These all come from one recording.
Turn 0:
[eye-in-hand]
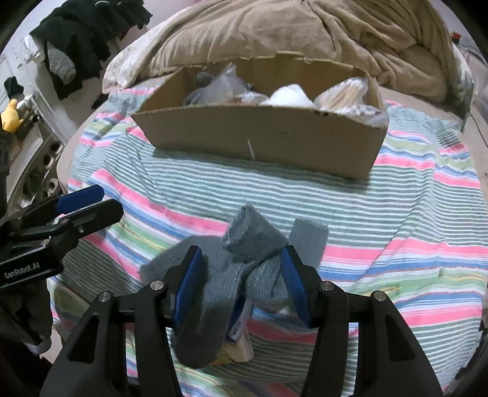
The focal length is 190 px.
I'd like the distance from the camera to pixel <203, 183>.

Somewhere near 0.185 meters.

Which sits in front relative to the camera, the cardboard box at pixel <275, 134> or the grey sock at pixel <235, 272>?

The grey sock, by the look of it.

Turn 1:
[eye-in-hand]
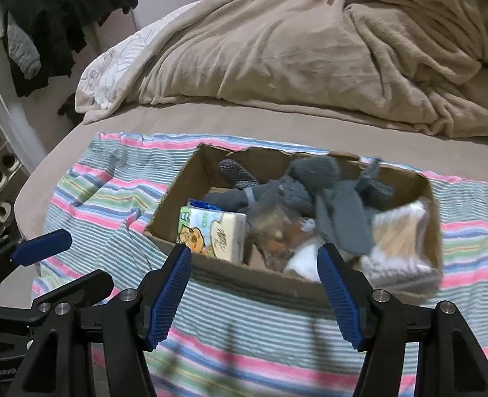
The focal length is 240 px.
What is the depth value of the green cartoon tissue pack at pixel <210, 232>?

0.209 meters from the camera.

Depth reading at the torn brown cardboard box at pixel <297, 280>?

That's 0.157 meters.

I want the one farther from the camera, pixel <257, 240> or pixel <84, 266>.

pixel <84, 266>

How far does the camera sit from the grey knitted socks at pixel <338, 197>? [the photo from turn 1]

The depth is 0.189 meters.

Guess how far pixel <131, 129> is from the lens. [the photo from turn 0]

0.246 meters, roughly.

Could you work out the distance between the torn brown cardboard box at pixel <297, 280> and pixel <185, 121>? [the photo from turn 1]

Roughly 0.430 meters.

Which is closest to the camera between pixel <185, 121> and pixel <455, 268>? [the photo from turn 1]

It's pixel <455, 268>.

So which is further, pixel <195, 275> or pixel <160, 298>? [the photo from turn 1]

Pixel <195, 275> is the more distant one.

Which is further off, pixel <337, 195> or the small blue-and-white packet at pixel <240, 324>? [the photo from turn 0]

Farther: pixel <337, 195>

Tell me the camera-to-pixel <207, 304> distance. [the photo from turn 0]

0.098 meters.

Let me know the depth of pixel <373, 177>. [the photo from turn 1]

Depth: 0.183 meters.

